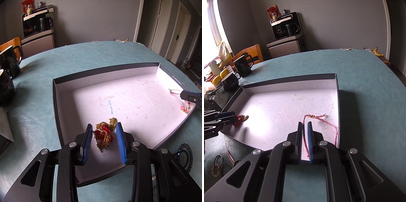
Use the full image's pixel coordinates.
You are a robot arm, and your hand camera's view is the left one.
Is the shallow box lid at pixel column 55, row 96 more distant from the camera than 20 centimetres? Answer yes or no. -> no
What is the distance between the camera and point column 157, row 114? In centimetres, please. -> 16.4 centimetres
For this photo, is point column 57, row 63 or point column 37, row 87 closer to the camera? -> point column 37, row 87
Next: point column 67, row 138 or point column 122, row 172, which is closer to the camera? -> point column 122, row 172
